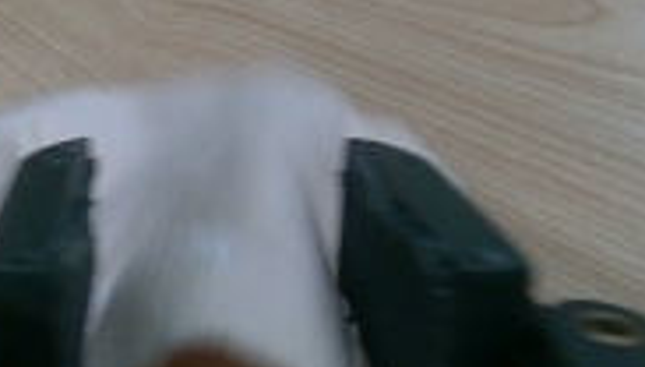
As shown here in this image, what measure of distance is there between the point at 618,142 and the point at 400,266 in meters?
0.102

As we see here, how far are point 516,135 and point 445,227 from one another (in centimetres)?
9.3

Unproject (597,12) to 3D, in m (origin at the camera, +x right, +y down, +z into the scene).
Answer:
(0.061, -0.039, 0.190)

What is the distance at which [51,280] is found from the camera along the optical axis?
0.069 m

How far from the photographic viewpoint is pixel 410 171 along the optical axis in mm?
98

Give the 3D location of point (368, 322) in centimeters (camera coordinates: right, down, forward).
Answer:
(0.5, 1.6, 9.4)

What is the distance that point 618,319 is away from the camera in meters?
0.077

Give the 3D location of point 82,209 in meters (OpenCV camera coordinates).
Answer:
(-0.027, 0.003, 0.084)

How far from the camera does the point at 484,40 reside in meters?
0.186

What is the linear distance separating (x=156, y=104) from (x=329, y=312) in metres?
0.081

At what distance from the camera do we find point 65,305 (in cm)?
7.1

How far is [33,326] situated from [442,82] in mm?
127

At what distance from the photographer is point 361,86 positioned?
17.7cm

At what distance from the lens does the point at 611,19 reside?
189 millimetres

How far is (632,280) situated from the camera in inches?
6.08

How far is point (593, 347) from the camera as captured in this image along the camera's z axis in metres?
0.073

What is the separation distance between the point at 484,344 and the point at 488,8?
12.8 centimetres
